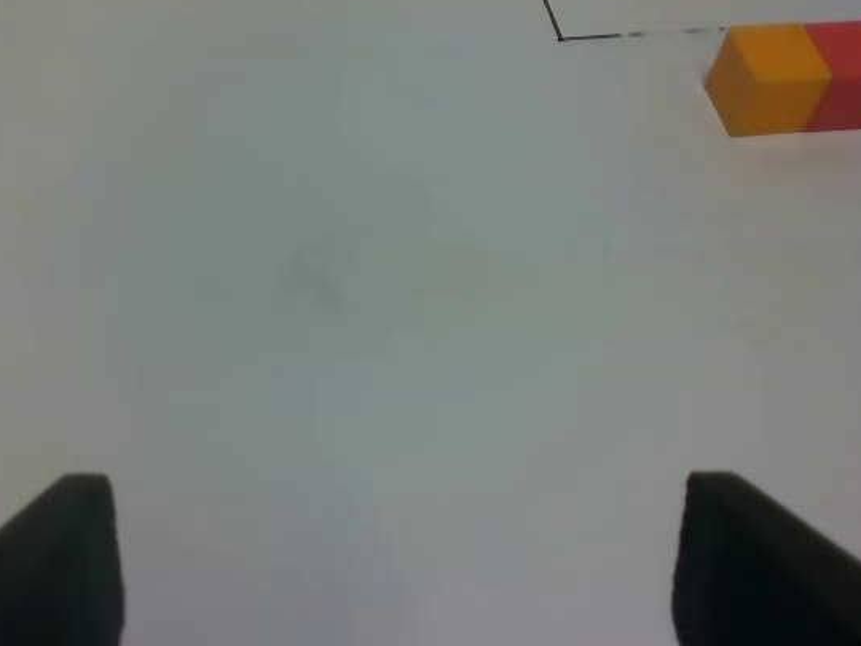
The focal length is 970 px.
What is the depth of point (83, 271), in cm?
43.5
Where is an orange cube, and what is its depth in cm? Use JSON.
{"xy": [767, 78], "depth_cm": 47.7}
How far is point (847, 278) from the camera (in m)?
0.450
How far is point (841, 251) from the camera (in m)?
0.460
